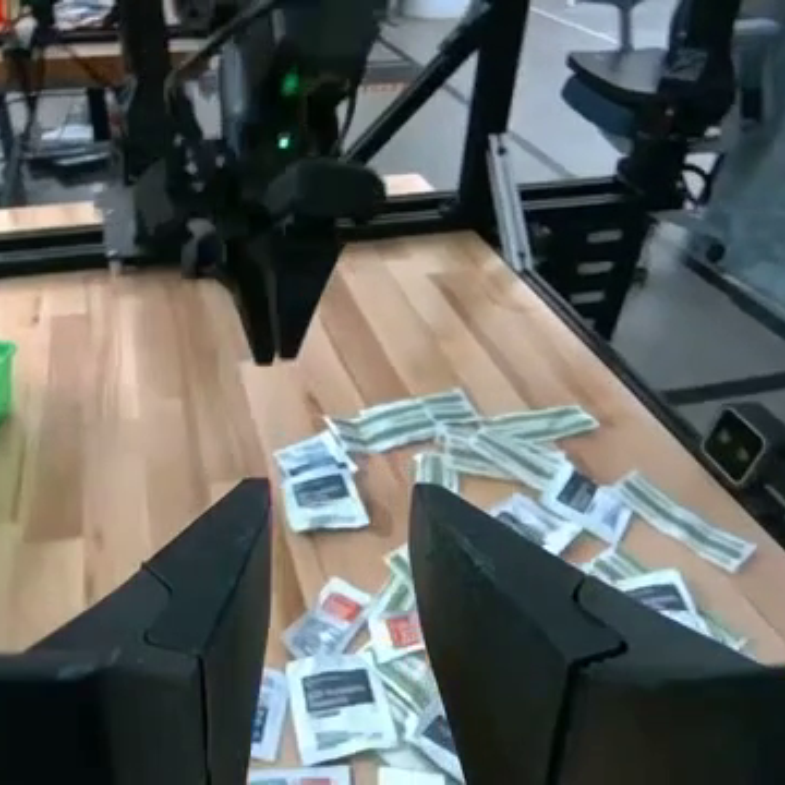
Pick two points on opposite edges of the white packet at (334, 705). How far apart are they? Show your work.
True size ≈ 5.1 cm
Endpoints: (293, 714), (385, 694)
Size in pixels = √((385 − 293)² + (714 − 694)²) = 94 px
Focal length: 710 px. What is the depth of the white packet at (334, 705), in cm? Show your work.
Distance from the camera = focal length × true size ÷ size in pixels = 710 × 5.1 ÷ 94 = 38.5 cm
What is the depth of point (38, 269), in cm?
76.7
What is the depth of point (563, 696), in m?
0.06
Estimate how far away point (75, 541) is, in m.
0.47
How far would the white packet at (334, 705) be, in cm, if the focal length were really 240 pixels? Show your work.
Distance from the camera = focal length × true size ÷ size in pixels = 240 × 5.1 ÷ 94 = 13.0 cm
